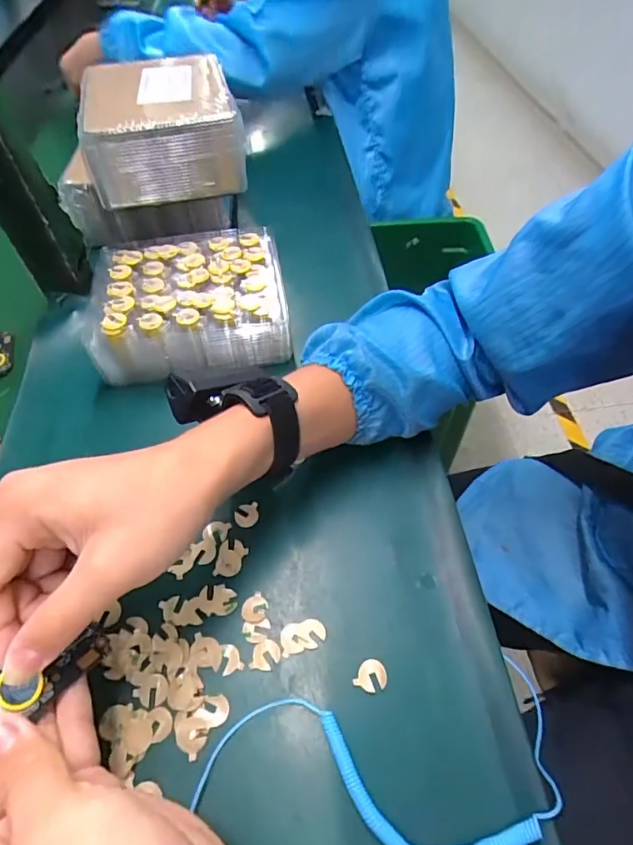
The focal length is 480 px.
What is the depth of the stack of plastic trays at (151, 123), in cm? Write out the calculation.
Opposite edges: (77, 132), (245, 132)
Physical size ≈ 16.8 cm
Apparent size = 245 − 77 = 168 px
Depth = focal length × physical size ÷ apparent size = 480 × 16.8 ÷ 168 = 48.0 cm
